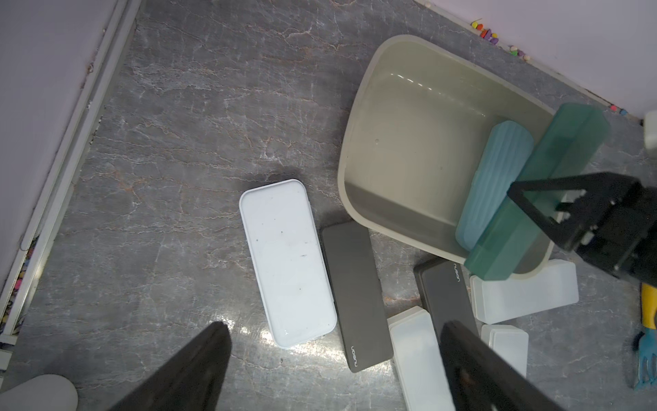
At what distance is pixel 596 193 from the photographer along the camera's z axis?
17.7 centimetres

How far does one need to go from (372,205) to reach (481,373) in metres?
0.296

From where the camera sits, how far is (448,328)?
90 mm

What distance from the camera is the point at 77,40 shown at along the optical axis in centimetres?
30.7

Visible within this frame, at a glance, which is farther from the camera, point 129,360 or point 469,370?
point 129,360

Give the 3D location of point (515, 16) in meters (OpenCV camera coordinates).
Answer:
(0.317, -0.300, 0.395)

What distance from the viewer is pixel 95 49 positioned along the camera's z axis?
326 mm

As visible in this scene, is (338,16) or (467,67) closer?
(467,67)

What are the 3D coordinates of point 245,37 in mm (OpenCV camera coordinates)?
(-126, -228, 340)

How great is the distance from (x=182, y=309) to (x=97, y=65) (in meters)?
0.335

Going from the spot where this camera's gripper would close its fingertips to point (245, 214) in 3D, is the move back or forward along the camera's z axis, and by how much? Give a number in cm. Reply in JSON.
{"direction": "forward", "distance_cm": 20.8}

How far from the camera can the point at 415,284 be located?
14.89 inches

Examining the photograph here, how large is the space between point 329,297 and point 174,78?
358 millimetres

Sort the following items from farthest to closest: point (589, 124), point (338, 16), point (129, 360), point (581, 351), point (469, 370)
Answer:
point (581, 351) > point (338, 16) > point (129, 360) > point (589, 124) > point (469, 370)

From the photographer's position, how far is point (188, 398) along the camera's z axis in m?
0.072

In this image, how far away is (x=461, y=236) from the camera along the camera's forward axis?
1.214 feet

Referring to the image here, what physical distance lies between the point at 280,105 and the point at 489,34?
1.337ft

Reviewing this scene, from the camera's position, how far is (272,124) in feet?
1.126

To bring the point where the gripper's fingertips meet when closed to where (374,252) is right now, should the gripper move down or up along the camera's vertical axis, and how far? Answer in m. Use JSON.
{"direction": "down", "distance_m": 0.024}

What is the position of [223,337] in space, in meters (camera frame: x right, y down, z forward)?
(-0.042, 0.050, 0.091)

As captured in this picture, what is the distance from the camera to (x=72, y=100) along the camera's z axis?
12.27 inches

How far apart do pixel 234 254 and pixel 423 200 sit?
0.992 feet

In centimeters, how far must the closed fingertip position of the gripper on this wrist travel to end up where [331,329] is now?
25.3

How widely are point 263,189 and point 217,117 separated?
0.400 feet

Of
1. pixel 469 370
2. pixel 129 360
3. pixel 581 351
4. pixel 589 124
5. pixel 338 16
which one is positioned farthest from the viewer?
pixel 581 351

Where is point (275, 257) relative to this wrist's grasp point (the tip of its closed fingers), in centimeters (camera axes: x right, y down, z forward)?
(-7.3, 1.8, 21.2)

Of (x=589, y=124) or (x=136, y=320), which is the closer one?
(x=589, y=124)
